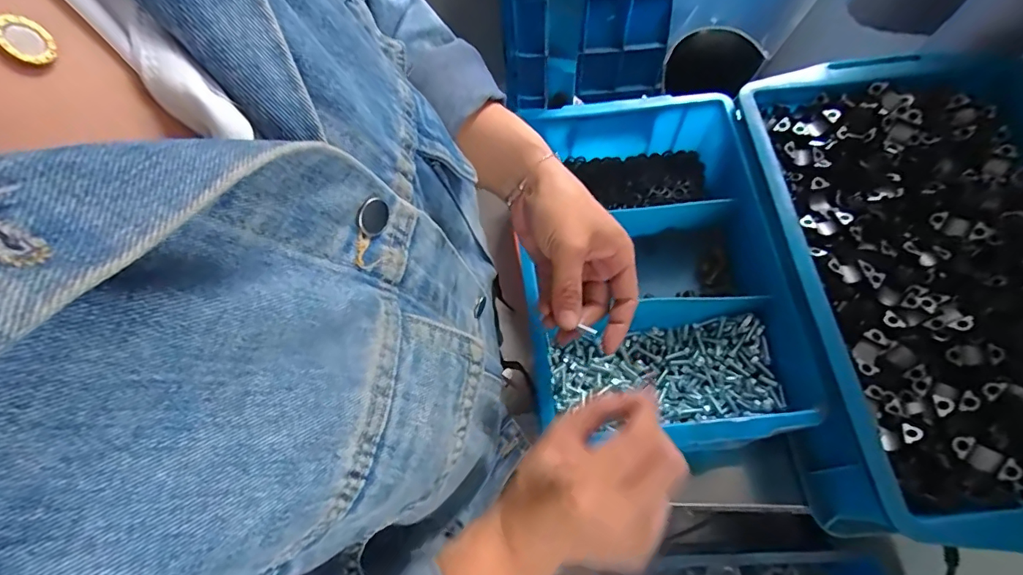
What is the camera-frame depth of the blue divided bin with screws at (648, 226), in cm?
51.0
